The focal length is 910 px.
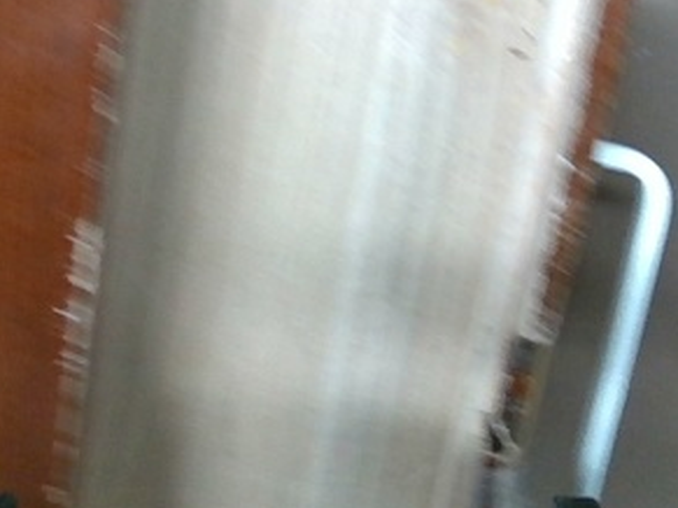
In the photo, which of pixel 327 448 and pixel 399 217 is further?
pixel 327 448

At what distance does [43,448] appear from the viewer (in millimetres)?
296

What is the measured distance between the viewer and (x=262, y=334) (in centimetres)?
37.1

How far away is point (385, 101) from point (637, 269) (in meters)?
0.185

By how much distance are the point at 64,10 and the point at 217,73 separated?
0.094 metres

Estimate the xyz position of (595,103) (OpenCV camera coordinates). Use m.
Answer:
(0.077, -0.045, 0.268)

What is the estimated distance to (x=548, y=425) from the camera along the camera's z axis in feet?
1.583

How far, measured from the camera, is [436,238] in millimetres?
350

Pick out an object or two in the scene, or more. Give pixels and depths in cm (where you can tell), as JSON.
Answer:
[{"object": "handle", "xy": [627, 311]}, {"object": "tray", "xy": [313, 311], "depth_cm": 36.6}]

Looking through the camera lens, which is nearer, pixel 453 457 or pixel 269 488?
pixel 453 457

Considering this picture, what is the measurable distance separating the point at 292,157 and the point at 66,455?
0.136 m

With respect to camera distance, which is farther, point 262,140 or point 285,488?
point 285,488

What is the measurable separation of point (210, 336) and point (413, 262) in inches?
3.53

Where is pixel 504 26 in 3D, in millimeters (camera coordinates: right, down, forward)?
(61, -84, 329)

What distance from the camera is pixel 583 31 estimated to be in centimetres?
27.2

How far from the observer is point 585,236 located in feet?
1.497

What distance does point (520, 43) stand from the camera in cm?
32.9

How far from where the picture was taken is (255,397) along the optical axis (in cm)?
37.8
